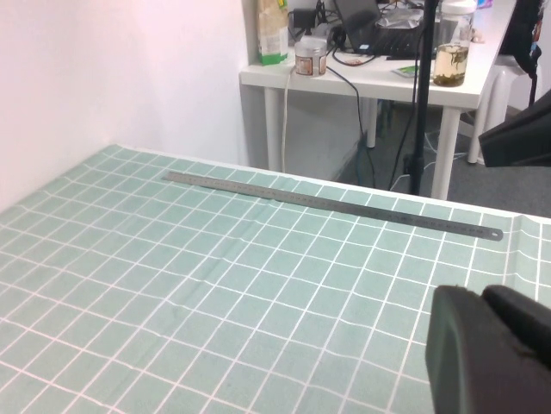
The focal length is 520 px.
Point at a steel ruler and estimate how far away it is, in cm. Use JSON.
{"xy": [336, 203], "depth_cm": 78.0}
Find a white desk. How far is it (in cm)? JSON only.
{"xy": [370, 82], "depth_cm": 128.7}
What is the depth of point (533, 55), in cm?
209.2
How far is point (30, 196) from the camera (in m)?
0.84
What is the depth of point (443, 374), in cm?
7.5
